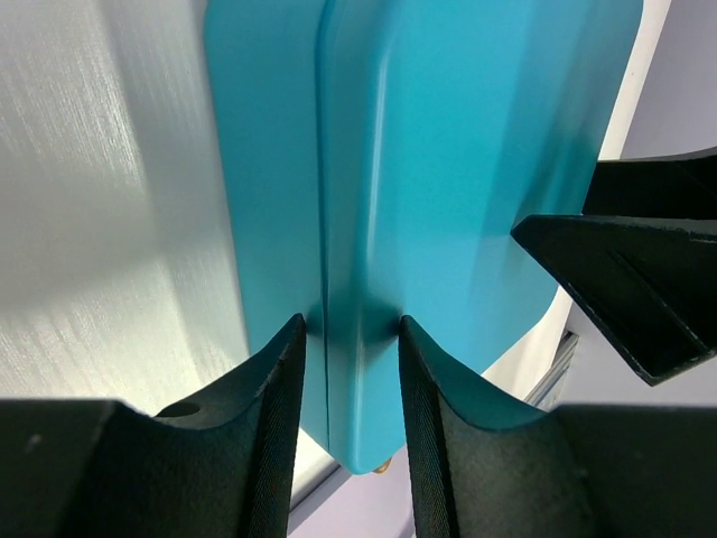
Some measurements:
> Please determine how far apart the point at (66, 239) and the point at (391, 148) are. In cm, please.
10 cm.
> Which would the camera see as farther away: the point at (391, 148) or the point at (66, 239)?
The point at (66, 239).
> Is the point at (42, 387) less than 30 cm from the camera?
Yes.
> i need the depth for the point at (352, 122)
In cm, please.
10 cm.
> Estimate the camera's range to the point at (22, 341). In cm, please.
13 cm.
